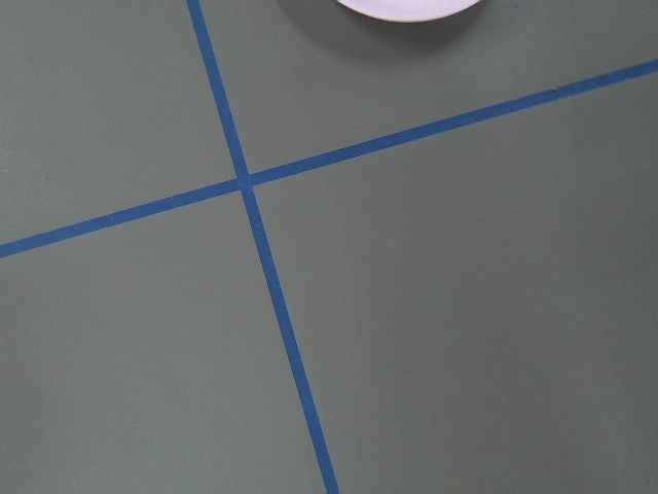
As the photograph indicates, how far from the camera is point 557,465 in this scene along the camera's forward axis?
0.398 meters

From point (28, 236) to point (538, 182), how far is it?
1.410 feet

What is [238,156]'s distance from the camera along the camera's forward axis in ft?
1.314

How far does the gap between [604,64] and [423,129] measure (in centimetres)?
16.6

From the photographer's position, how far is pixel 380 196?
1.316 feet

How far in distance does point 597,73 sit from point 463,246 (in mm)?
188

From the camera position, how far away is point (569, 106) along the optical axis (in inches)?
15.93

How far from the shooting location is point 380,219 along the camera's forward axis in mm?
401

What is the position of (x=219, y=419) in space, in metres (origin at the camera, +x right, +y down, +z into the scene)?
(-0.091, 0.141, 0.395)

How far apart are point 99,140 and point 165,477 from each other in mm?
285

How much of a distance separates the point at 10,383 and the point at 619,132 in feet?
1.814

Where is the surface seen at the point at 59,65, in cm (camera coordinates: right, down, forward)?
(-22.7, -15.5, 40.0)

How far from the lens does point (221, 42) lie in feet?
1.319

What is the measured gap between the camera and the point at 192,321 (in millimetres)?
397

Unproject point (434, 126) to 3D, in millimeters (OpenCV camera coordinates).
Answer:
(89, -104, 403)

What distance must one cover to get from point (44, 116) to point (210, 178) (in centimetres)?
14.8

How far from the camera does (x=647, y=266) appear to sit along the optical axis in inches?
15.85

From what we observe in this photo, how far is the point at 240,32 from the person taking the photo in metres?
0.402
